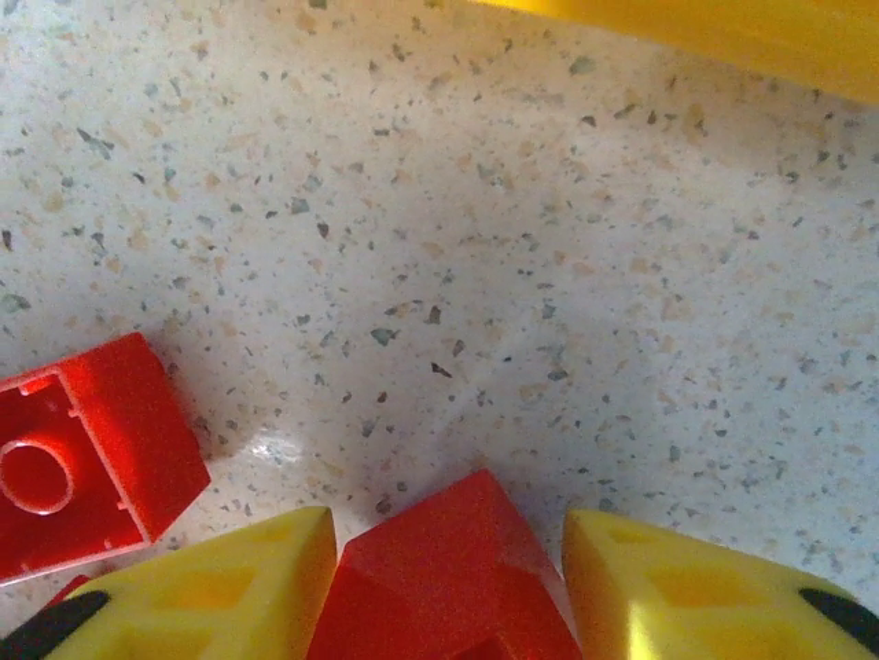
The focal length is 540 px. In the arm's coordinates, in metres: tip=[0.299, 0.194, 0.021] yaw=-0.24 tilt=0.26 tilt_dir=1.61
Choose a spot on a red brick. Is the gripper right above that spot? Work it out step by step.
Red brick: at (440, 578)
Spot straight below the gripper: (449, 535)
Gap right in the picture ≈ 0.000 m
Gap up in the picture ≈ 0.001 m
Picture right, in the arm's axes = (cos(yaw), sin(yaw)) = (cos(-0.24), sin(-0.24)) = (0.971, -0.238)
Picture up, in the arm's axes = (-sin(yaw), cos(yaw)) = (0.238, 0.971)
Move = gap right · picture right + gap up · picture up = 0.000 · (0.971, -0.238) + 0.001 · (0.238, 0.971) = (0.000, 0.001) m
Goal = tip + move = (0.299, 0.194) + (0.000, 0.001) = (0.299, 0.195) m
Distance to move = √(0.000² + 0.001²) = 0.001 m
Lined up (within 0.02 m)? 0.001 < 0.02, so yes
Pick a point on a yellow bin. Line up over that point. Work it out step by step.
Yellow bin: at (714, 35)
Spot straight below the gripper: (449, 535)
Gap right in the picture ≈ 0.030 m
Gap up in the picture ≈ 0.072 m
Picture right, in the arm's axes = (cos(yaw), sin(yaw)) = (cos(-0.24), sin(-0.24)) = (0.971, -0.238)
Picture up, in the arm's axes = (-sin(yaw), cos(yaw)) = (0.238, 0.971)
Move = gap right · picture right + gap up · picture up = 0.030 · (0.971, -0.238) + 0.072 · (0.238, 0.971) = (0.046, 0.063) m
Goal = tip + move = (0.299, 0.194) + (0.046, 0.063) = (0.345, 0.257) m
Distance to move = √(0.046² + 0.063²) = 0.078 m
Lined up before the move (within 0.02 m)? 0.078 ≥ 0.02, so no
